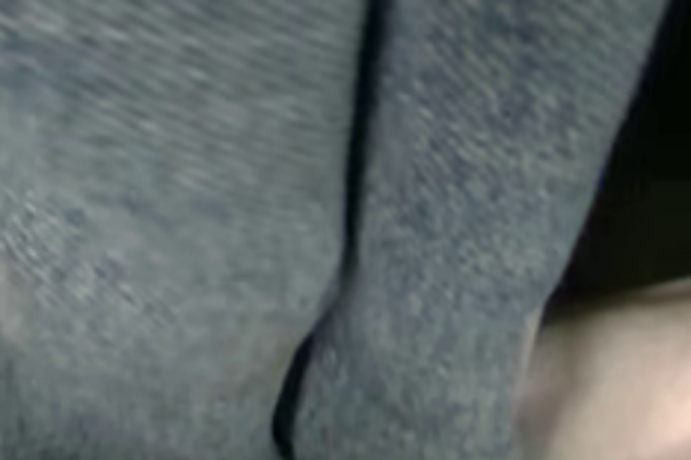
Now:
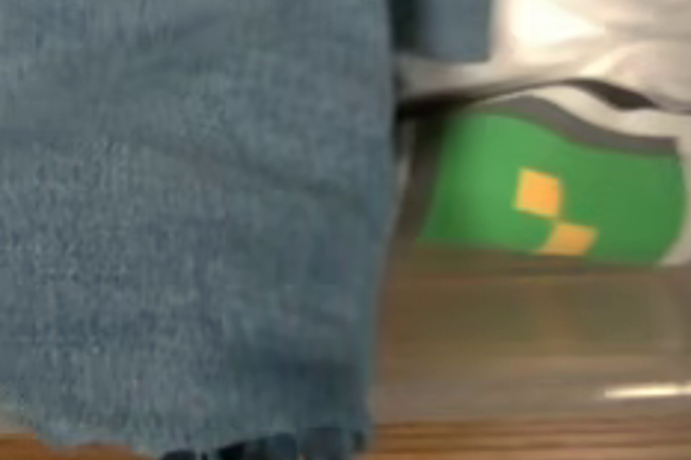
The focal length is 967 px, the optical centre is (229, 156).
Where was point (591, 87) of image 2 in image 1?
out of view
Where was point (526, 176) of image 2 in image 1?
out of view
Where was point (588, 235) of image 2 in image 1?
out of view
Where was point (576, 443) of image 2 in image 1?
out of view
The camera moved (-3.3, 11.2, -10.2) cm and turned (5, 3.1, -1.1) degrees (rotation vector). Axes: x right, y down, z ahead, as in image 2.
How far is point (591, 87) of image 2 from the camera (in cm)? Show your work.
Same point in image 1: out of view, so can't triangulate
Estimated depth ~ 20.1 cm
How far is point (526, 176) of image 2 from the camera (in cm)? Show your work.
Same point in image 1: out of view, so can't triangulate
Estimated depth ~ 19.2 cm
